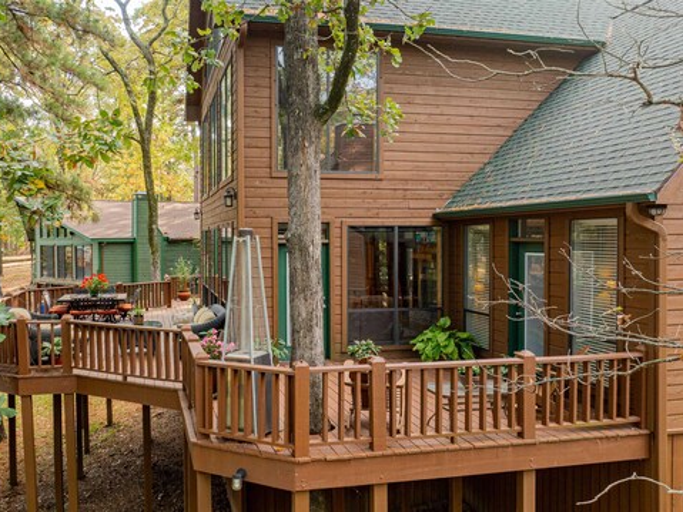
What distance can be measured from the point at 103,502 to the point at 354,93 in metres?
8.12

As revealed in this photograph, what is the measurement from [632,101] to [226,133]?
626 centimetres

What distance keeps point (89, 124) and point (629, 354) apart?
17.7ft

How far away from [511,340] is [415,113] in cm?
384

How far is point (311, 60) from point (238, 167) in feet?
9.46

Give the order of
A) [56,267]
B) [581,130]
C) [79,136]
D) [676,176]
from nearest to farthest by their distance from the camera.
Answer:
[79,136]
[676,176]
[581,130]
[56,267]

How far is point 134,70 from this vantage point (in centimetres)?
2033

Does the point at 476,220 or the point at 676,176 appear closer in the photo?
the point at 676,176

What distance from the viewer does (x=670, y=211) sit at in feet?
18.3

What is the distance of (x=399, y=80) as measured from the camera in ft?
28.7

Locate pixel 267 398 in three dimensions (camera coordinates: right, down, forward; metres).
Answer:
(-0.73, 1.40, 5.20)

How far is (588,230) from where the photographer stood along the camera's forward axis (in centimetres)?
656

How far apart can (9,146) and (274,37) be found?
484 cm

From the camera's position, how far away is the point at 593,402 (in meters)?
6.15

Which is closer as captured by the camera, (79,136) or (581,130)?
(79,136)

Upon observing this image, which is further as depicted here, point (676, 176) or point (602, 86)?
point (602, 86)

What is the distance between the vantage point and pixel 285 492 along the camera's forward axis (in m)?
6.78

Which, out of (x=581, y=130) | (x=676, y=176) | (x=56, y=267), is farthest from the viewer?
(x=56, y=267)

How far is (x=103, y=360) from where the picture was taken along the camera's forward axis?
7466 millimetres

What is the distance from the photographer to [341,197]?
27.9ft

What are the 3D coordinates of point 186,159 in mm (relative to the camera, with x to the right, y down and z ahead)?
(-6383, -3980, 21502)

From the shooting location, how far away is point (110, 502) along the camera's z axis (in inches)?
357

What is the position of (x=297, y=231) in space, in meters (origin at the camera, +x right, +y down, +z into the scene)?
(-0.46, -0.25, 5.50)
